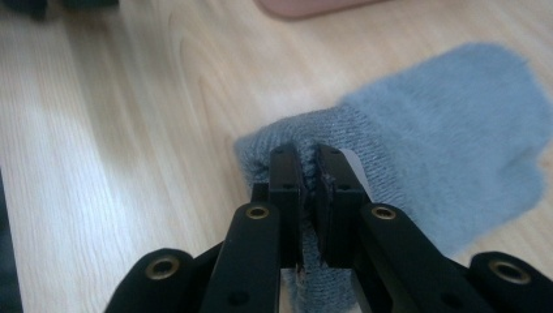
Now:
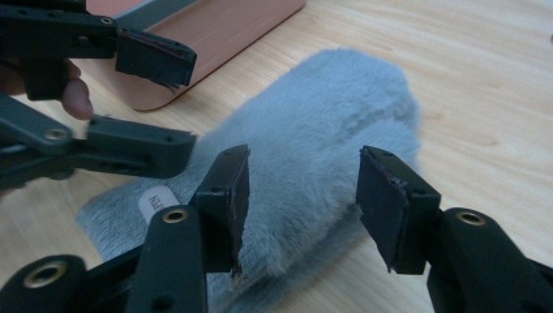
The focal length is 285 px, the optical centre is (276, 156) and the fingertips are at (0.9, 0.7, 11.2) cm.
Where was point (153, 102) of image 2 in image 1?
[287, 5]
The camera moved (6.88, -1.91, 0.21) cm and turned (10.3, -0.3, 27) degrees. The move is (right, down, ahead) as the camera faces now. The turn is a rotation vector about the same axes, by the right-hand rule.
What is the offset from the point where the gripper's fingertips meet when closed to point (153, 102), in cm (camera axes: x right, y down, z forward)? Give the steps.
In image 1: (287, 5)
Lens distortion: small
With the camera's turn undone = (287, 5) rotated by (-10.3, 0.3, -27) degrees = (234, 74)
Parallax in x = 234 - 153 = 81 px
Pixels from centre = 234 - 276 = -42 px
Depth = (focal length * move right - pixels from centre * move ahead) / parallax = (285 * 6.88 - (-42) * 0.21) / 81 = (1960.8 - (-8.82)) / 81 = 1969.62 / 81 = 24.3 cm
Right of the camera = (x - centre x) * depth / focal length = (153 - 276) * 24.3 / 285 = -10.5 cm
Down from the camera = (y - centre y) * depth / focal length = (102 - 156) * 24.3 / 285 = -4.6 cm
Offset = (right, down, depth) - fingertips = (-10.5, -4.6, 24.3) - (0.9, 0.7, 11.2) = (-11.4, -5.3, 13.1) cm
If I closed now, would that point be between the fingertips? no
